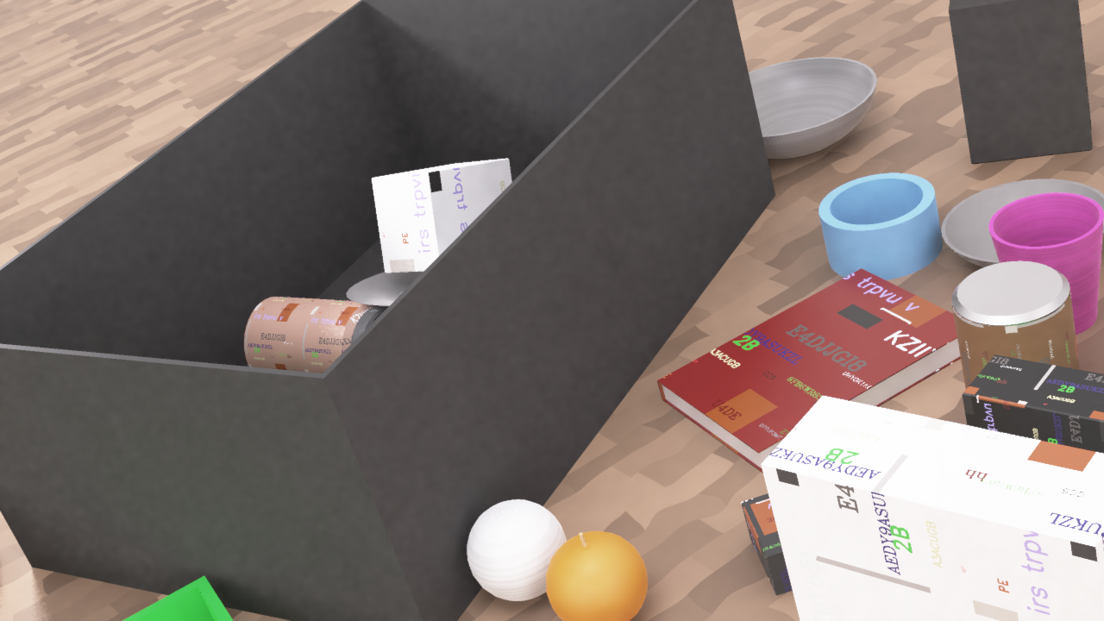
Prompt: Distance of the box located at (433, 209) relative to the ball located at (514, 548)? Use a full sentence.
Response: In the real scene, the ball located at (514, 548) and the box located at (433, 209) are separated by 41.0 cm, point to point.

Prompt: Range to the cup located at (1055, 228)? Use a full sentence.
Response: Seen from the camera, the cup located at (1055, 228) lies at a depth of 115.3 cm.

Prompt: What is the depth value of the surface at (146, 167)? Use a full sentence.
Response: From the lens, the surface at (146, 167) is about 131.5 cm away.

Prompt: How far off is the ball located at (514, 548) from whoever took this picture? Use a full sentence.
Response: Measured from the camera, the ball located at (514, 548) is 100.5 cm away.

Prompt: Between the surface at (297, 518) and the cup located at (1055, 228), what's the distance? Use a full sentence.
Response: As the crow flies, the surface at (297, 518) to the cup located at (1055, 228) is 58.9 cm.

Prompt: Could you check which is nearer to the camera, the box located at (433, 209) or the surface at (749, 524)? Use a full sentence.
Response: Of the box located at (433, 209) and the surface at (749, 524), nearest the camera position is the surface at (749, 524).

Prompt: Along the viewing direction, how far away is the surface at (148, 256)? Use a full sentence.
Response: The camera is separated from the surface at (148, 256) by 132.2 cm.

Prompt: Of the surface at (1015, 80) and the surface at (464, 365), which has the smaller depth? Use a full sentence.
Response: Depth-wise, of the surface at (1015, 80) and the surface at (464, 365), the nearer is the surface at (464, 365).

